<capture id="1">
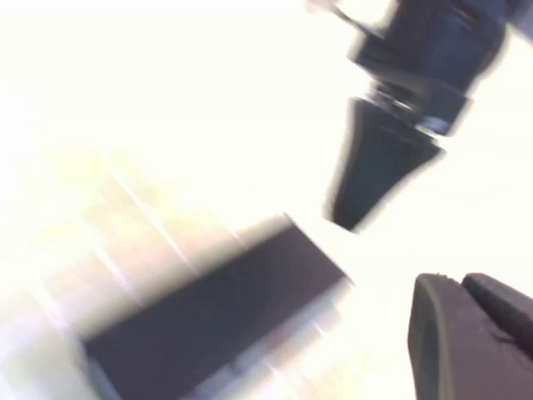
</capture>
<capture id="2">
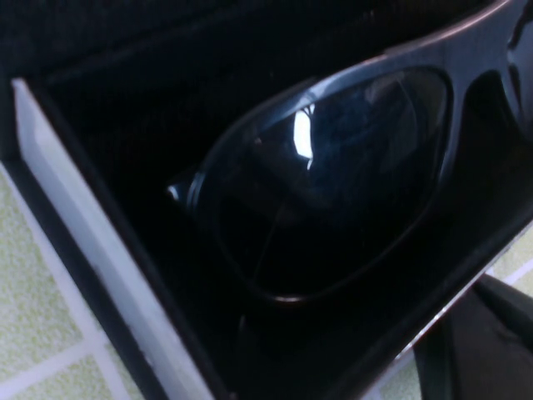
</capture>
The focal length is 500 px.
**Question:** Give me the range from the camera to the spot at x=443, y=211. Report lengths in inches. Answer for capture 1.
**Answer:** 17.9 inches

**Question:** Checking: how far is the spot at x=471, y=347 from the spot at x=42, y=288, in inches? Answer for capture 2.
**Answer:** 3.0 inches

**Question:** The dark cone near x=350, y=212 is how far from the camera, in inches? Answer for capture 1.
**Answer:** 11.4 inches

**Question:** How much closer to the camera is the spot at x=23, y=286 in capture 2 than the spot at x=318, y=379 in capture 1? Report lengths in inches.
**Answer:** 8.6 inches

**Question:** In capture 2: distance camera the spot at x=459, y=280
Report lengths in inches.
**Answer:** 3.5 inches

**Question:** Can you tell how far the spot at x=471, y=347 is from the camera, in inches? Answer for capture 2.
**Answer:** 3.2 inches

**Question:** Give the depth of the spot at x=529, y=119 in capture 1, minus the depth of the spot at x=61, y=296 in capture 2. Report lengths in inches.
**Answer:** 19.4 inches

